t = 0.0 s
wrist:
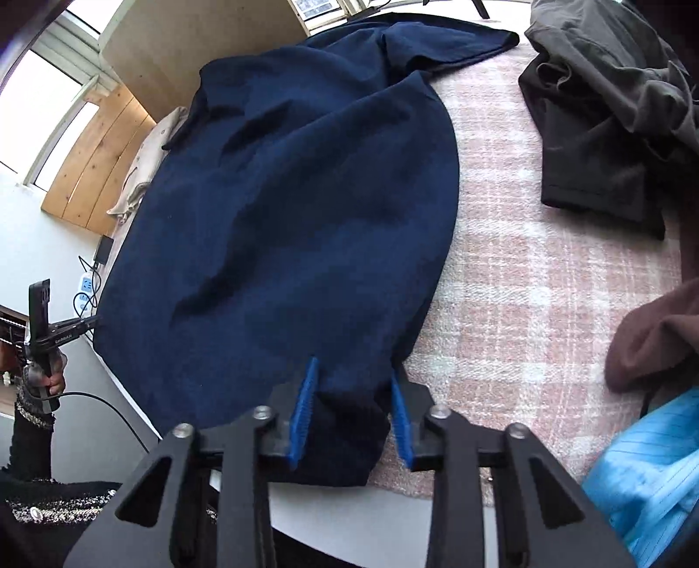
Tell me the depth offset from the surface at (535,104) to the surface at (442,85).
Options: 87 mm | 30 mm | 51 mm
51 mm

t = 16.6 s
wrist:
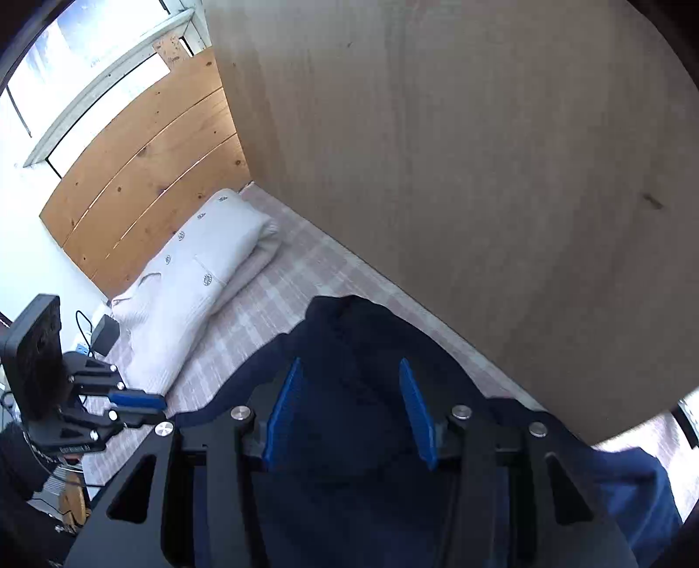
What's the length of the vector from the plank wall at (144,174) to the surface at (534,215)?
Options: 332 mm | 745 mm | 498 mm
498 mm

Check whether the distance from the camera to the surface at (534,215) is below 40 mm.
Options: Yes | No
No

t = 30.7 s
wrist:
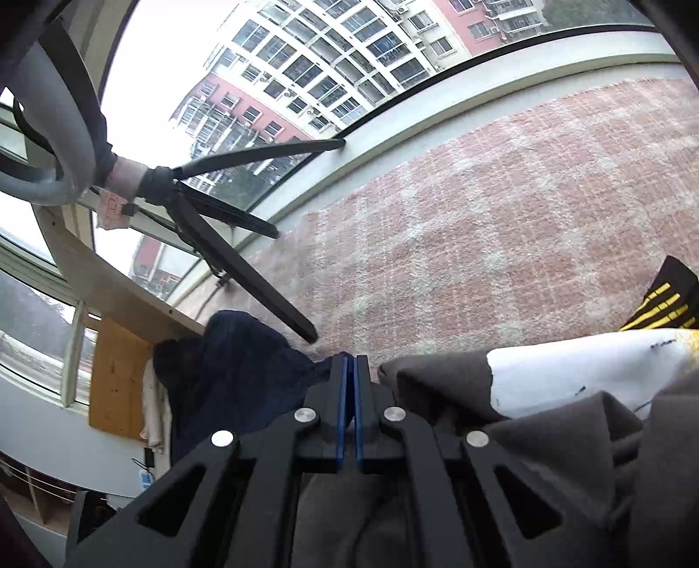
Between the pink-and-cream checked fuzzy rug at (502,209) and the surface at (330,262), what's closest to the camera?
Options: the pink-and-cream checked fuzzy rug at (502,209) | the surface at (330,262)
the pink-and-cream checked fuzzy rug at (502,209)

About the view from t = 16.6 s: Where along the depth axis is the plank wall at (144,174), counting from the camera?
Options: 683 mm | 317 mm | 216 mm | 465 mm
317 mm

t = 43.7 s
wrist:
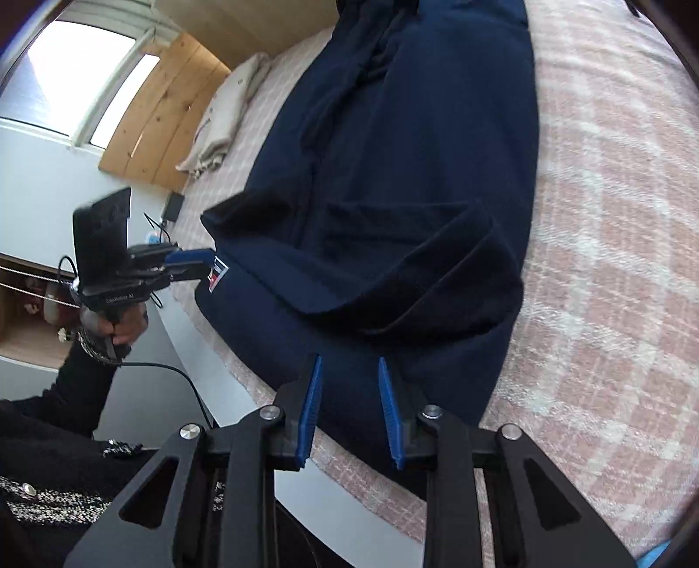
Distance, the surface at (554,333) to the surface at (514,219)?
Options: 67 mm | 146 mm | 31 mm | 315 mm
67 mm

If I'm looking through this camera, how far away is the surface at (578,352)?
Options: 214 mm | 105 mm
105 mm

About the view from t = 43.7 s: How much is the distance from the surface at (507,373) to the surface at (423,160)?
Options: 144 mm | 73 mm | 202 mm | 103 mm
144 mm

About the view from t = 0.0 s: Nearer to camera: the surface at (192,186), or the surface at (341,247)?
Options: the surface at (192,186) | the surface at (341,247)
the surface at (341,247)

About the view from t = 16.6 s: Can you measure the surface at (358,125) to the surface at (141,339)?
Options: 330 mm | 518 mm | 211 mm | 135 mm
330 mm

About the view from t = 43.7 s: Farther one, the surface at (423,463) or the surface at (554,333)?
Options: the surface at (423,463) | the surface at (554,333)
the surface at (554,333)

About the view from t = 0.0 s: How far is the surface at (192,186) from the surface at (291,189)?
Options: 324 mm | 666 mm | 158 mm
158 mm

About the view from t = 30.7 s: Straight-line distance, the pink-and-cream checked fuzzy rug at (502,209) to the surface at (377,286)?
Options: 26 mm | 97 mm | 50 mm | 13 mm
97 mm

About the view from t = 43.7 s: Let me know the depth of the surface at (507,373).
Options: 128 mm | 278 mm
128 mm

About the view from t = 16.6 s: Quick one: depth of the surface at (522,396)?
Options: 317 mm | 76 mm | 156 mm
156 mm

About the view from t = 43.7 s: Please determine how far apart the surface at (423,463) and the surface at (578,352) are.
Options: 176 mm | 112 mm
112 mm

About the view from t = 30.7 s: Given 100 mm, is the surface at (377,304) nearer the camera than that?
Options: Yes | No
No

